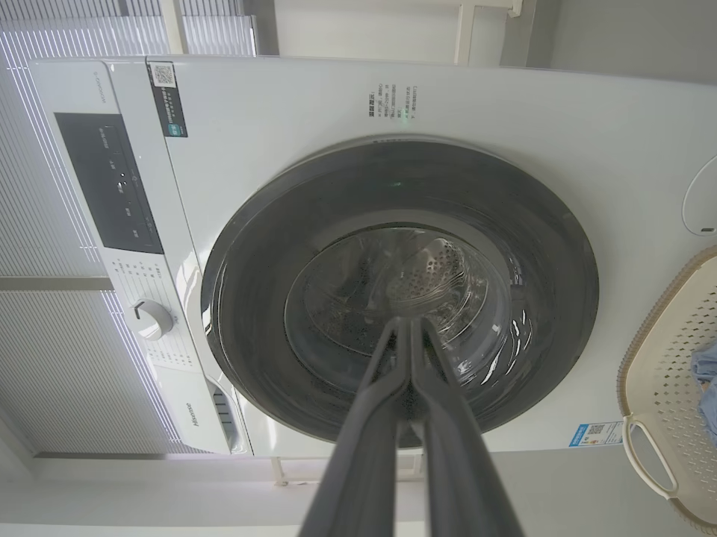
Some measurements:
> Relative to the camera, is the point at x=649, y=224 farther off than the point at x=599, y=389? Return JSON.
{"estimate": false}
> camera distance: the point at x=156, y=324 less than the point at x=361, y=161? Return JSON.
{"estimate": false}
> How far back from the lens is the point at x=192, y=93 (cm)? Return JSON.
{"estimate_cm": 35.6}
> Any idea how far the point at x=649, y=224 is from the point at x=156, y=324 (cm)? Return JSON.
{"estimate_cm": 61.6}
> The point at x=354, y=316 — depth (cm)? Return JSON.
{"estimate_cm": 52.3}
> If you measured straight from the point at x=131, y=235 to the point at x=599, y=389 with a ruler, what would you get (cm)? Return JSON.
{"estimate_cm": 67.8}
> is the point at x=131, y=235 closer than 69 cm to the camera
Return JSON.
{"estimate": true}
